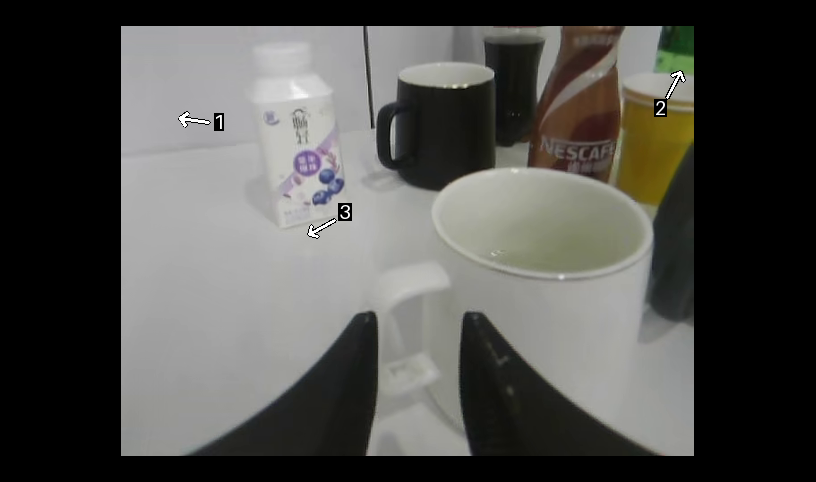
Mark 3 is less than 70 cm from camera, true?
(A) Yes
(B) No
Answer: (A) Yes
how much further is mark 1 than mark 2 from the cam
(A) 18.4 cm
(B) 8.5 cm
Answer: (B) 8.5 cm
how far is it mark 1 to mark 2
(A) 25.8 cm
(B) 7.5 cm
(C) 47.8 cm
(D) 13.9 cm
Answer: (C) 47.8 cm
